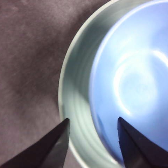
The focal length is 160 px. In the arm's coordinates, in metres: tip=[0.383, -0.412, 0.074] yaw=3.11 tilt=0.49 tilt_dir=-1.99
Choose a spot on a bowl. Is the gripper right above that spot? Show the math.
Bowl: pixel (147, 80)
Where the gripper would land: (95, 122)
Offset right in the image ≈ 0.064 m
Offset up in the image ≈ 0.037 m
Image right, in the arm's axes = (cos(yaw), sin(yaw)) = (cos(3.11), sin(3.11)) = (-1.000, 0.032)
Image up, in the arm's axes = (-sin(yaw), cos(yaw)) = (-0.032, -1.000)
Move = offset right * image right + offset up * image up = 0.064 * (-1.000, 0.032) + 0.037 * (-0.032, -1.000) = (-0.065, -0.035) m
Target = tip + move = (0.383, -0.412) + (-0.065, -0.035) = (0.318, -0.447) m
Length of the move = sqrt((-0.065)^2 + (-0.035)^2) = 0.074 m
Lined up (within 0.02 m)? 0.074 >= 0.02, so no
